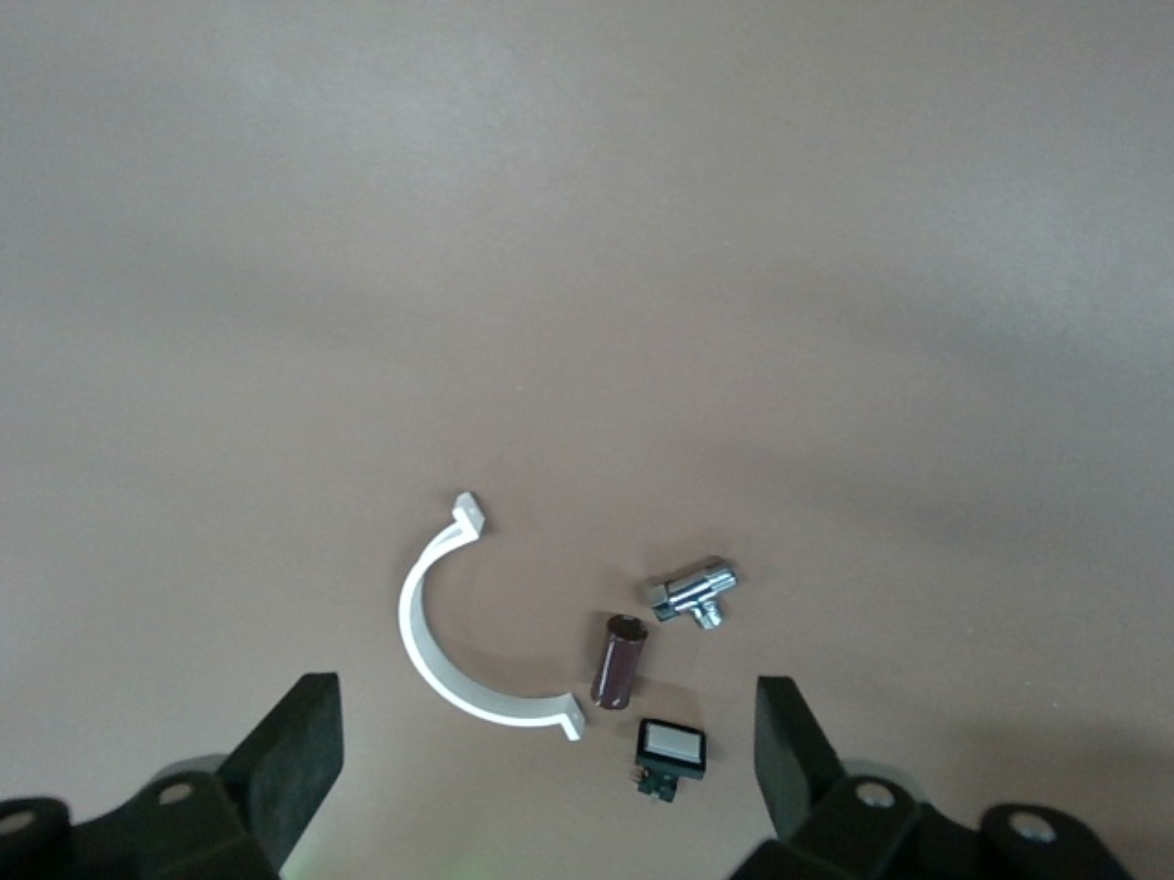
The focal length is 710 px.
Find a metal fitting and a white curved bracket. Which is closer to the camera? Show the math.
Metal fitting: at (690, 594), depth ≈ 47.3 cm
White curved bracket: at (450, 682), depth ≈ 52.4 cm
Compare the depths: 47.3 < 52.4
Closer: metal fitting
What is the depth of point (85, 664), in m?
0.580
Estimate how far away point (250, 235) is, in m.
0.447
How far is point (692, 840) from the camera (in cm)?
56.4
